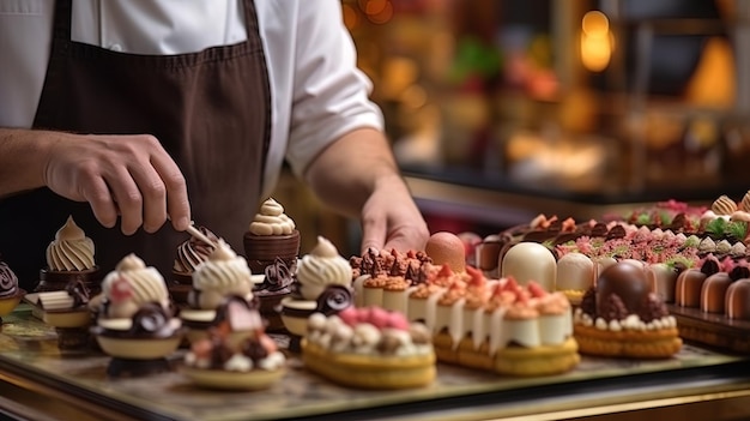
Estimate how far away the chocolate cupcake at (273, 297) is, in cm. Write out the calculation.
Edges: (277, 257), (268, 331)
Real size ≈ 11.3 cm
Size in pixels = √((277 − 268)² + (331 − 257)²) = 75 px
Focal length ≈ 1470 px
Distance from the camera = focal length × real size / size in pixels = 1470 × 11.3 / 75 = 221.5 cm
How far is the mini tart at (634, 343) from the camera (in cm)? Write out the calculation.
Edges: (575, 339), (682, 343)
Real size ≈ 14.8 cm
Size in pixels = √((682 − 575)² + (343 − 339)²) = 107 px
Distance from the camera = focal length × real size / size in pixels = 1470 × 14.8 / 107 = 203.3 cm
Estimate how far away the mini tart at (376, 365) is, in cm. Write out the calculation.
Edges: (303, 361), (435, 371)
Real size ≈ 16.4 cm
Size in pixels = √((435 − 303)² + (371 − 361)²) = 132 px
Distance from the camera = focal length × real size / size in pixels = 1470 × 16.4 / 132 = 182.6 cm
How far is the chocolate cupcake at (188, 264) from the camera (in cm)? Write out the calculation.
Edges: (209, 229), (172, 299)
Real size ≈ 12.0 cm
Size in pixels = √((209 − 172)² + (299 − 229)²) = 79 px
Distance from the camera = focal length × real size / size in pixels = 1470 × 12.0 / 79 = 223.3 cm
